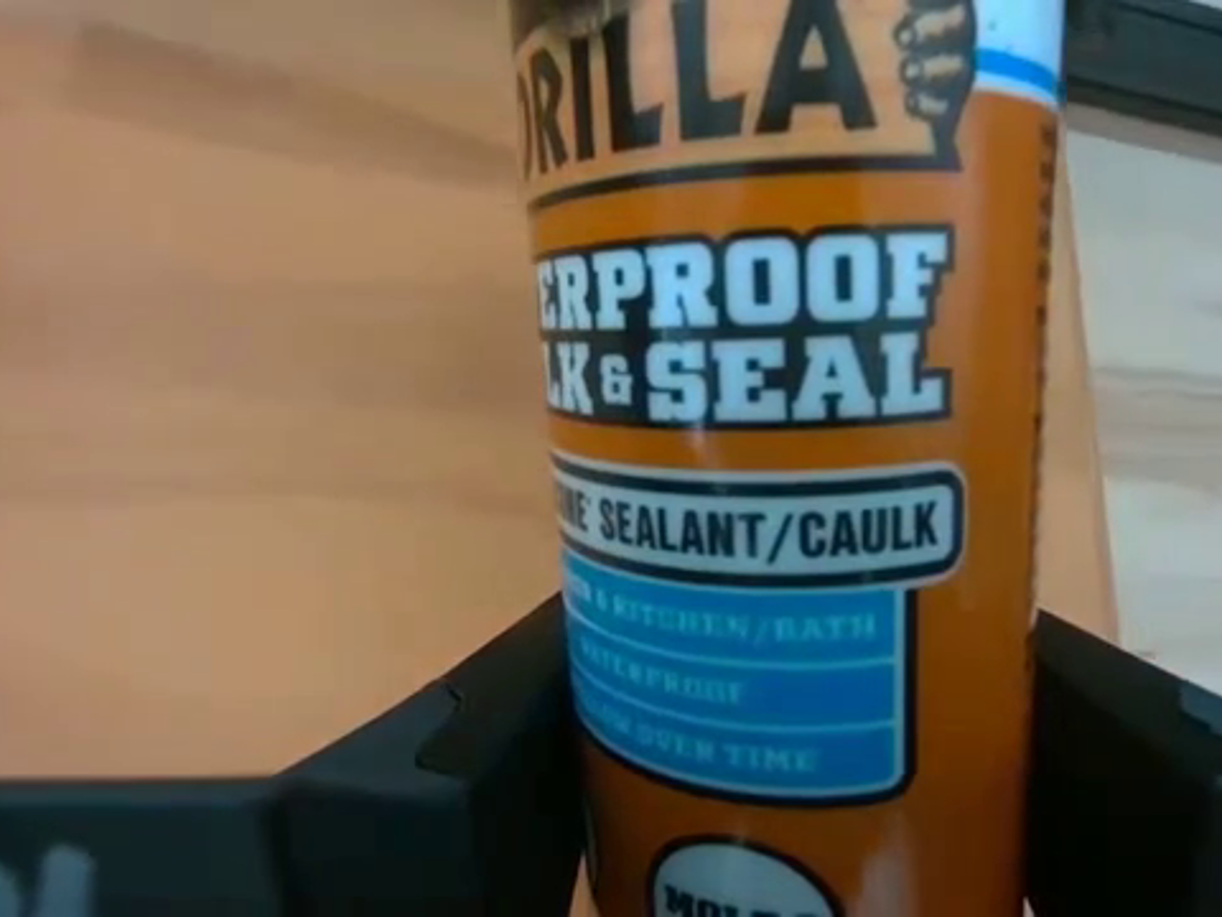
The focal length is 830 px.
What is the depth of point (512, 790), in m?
0.067
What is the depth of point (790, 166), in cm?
5.6
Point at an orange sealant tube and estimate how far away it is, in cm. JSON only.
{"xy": [793, 149], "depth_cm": 5.6}
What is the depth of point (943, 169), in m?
0.057
